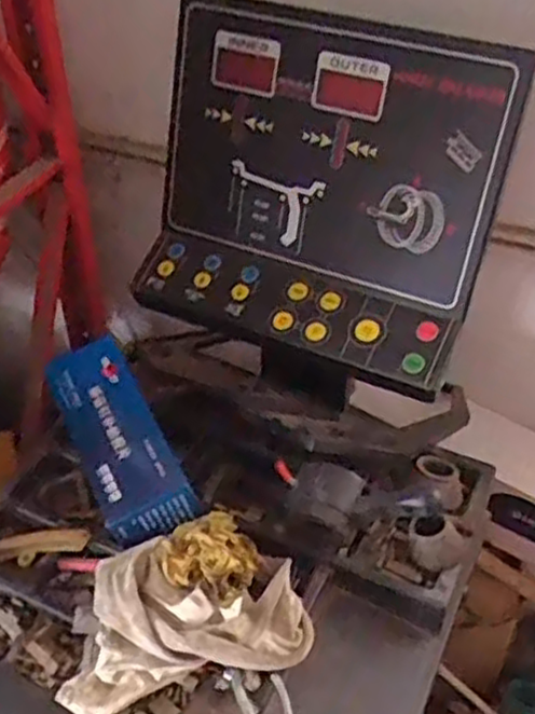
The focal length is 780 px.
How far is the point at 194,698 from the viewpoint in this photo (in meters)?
0.733

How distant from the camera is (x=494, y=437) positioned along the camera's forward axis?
1.098 metres

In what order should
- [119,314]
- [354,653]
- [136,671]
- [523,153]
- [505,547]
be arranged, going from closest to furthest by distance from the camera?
[136,671] < [354,653] < [523,153] < [505,547] < [119,314]

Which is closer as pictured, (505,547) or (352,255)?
(352,255)

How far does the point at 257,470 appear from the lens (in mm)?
943

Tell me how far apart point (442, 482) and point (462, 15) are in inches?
23.09

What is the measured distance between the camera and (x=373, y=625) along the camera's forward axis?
2.730 ft

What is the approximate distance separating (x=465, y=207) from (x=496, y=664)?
2.866 ft

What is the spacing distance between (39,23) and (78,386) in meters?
0.470

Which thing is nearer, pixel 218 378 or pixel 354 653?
pixel 354 653

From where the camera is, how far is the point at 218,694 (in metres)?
0.741

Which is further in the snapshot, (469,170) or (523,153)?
(523,153)

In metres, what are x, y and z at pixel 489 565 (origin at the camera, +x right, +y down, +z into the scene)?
(0.363, 0.341, 1.249)

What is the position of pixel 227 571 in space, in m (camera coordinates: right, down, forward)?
(-0.039, 0.207, 0.746)

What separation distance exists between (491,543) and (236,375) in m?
0.520

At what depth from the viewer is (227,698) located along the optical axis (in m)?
0.739

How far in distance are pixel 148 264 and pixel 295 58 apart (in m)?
0.277

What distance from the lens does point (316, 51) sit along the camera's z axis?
30.67 inches

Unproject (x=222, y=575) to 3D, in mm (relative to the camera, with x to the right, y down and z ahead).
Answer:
(-43, 212, 746)

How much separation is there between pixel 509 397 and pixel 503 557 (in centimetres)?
28.0

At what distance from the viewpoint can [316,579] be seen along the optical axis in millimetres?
845

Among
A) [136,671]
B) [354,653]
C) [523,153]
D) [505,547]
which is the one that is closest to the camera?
[136,671]

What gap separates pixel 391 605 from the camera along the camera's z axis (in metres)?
0.835
